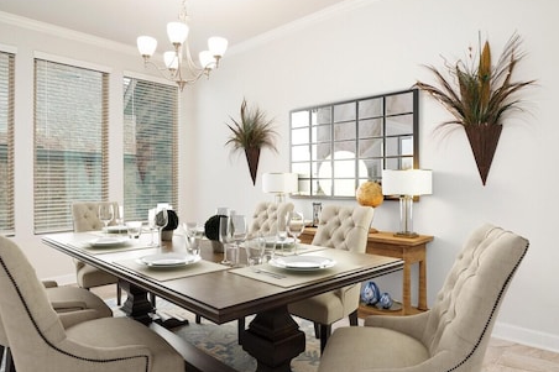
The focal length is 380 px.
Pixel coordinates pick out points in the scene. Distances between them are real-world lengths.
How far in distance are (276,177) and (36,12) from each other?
3007 millimetres

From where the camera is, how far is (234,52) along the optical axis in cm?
504

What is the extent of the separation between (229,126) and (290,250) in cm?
312

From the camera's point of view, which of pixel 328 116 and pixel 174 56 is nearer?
pixel 174 56

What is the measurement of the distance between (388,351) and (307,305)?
796 millimetres

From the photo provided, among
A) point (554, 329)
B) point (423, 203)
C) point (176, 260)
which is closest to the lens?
point (176, 260)

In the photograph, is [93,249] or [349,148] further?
[349,148]

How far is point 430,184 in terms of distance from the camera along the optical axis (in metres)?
3.25

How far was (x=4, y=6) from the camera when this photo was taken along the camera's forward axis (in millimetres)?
3646

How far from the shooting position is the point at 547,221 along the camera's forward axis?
284cm

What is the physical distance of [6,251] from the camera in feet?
3.88

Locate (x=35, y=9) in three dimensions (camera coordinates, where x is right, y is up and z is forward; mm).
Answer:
(-2473, 1787, 3708)

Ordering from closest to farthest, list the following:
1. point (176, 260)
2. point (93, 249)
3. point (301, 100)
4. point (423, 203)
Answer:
point (176, 260), point (93, 249), point (423, 203), point (301, 100)

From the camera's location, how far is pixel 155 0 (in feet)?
11.8

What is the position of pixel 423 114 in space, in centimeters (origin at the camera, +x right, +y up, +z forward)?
(123, 61, 337)

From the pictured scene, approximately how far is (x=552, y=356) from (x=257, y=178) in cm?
319

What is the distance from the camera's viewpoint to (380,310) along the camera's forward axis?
3.24 metres

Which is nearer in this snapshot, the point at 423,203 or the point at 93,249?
the point at 93,249

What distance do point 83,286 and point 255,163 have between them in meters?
2.45

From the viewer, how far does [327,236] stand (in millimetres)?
2680

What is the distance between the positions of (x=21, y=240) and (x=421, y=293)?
4015 millimetres

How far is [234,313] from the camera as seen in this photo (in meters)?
1.23

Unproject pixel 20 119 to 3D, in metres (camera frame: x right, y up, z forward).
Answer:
(-2.79, 0.72, 3.94)
